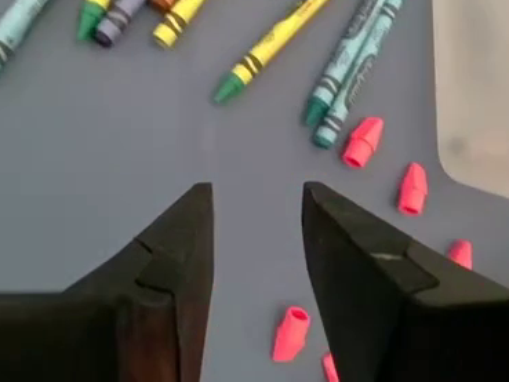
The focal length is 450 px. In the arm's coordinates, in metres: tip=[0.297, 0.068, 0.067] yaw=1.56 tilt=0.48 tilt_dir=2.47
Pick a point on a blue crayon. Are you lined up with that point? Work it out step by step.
Blue crayon: at (324, 138)
Spot straight below the gripper: (188, 178)
Error right in the image ≈ 0.061 m
Error up in the image ≈ 0.017 m
Image right, in the arm's axes = (cos(yaw), sin(yaw)) = (cos(1.56), sin(1.56)) = (0.011, 1.000)
Image up, in the arm's axes = (-sin(yaw), cos(yaw)) = (-1.000, 0.011)
Move = error right * image right + error up * image up = 0.061 * (0.011, 1.000) + 0.017 * (-1.000, 0.011) = (-0.016, 0.061) m
New position = tip + move = (0.297, 0.068) + (-0.016, 0.061) = (0.281, 0.129) m
Distance to move = sqrt((-0.016)^2 + 0.061^2) = 0.063 m
Lined up (within 0.02 m)? 0.063 >= 0.02, so no
